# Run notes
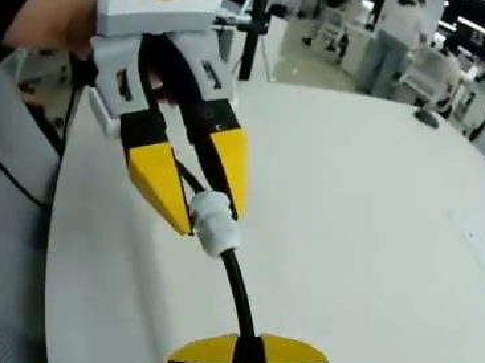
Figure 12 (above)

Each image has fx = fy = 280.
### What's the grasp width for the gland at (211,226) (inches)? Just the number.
0.8

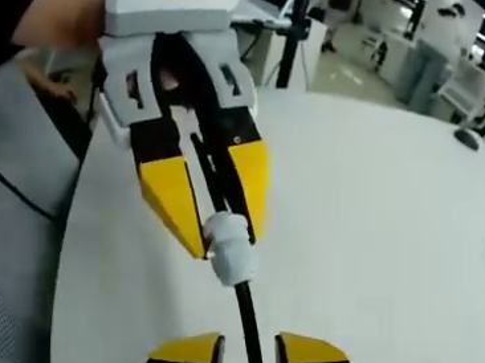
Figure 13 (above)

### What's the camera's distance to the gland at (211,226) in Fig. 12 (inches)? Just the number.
5.1

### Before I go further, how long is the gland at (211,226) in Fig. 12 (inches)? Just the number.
1.2

